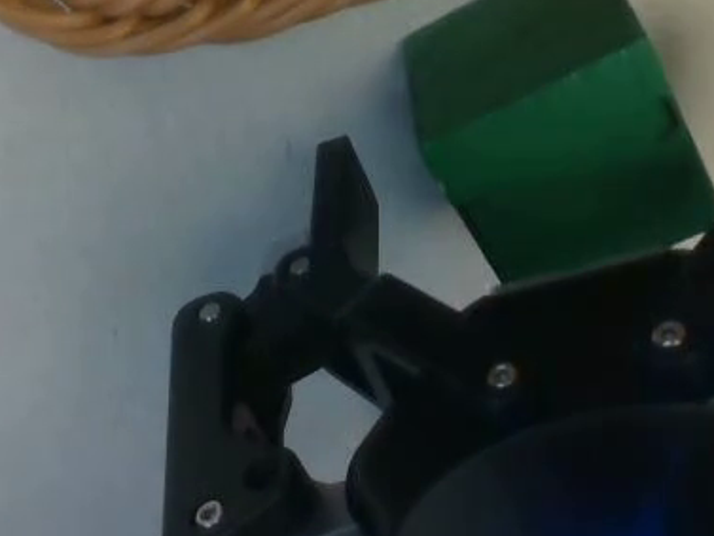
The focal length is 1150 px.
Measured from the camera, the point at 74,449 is 13 inches away.
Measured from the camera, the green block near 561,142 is 9 inches away.
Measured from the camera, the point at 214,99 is 11 inches away.
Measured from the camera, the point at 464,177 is 9 inches away.
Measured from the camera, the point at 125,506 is 14 inches away.
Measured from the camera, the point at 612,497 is 4 inches away.
